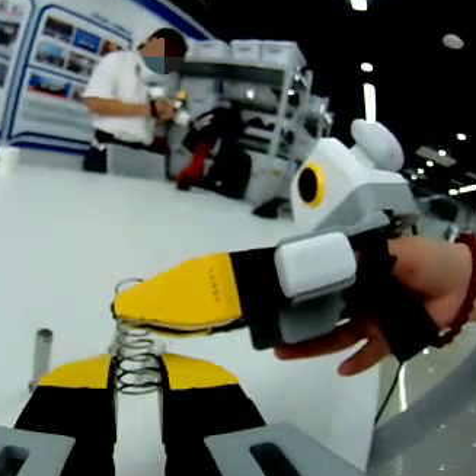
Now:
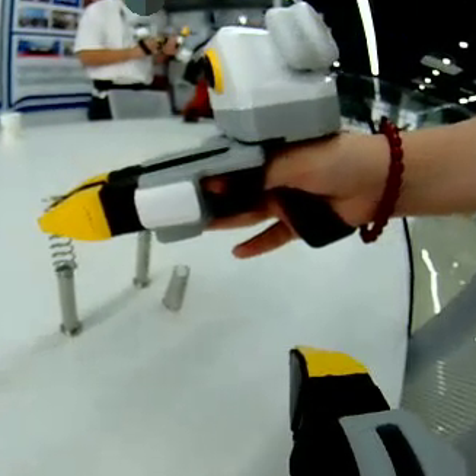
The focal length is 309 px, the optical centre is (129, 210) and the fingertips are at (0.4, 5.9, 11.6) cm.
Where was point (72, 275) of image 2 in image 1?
[50, 340]
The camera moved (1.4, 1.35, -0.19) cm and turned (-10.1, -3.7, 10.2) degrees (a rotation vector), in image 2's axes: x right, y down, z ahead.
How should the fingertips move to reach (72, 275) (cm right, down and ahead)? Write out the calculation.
Match in image 1: (50, 340)
Lens distortion: noticeable, but triangulation still works here
Without the rotation = (50, 340) rotated by (10.1, 3.7, -10.2) degrees = (93, 288)
Disparity in x = 93 − 72 = 21 px
Pixels from centre = 93 − 129 = -36 px
Depth = (focal length × move right − pixels from centre × move ahead) ÷ disparity = (309 × 1.4 − (-36) × (-0.19)) ÷ 21 = (432.6 − 6.84) ÷ 21 = 425.76 ÷ 21 = 20.3 cm
Right of the camera ≈ -3.9 cm
Down from the camera ≈ 4.4 cm
Offset = (right, down, depth) − fingertips = (-3.9, 4.4, 20.3) − (0.4, 5.9, 11.6) = (-4.3, -1.5, 8.7) cm
If I closed now, would that point be between the fingertips? no
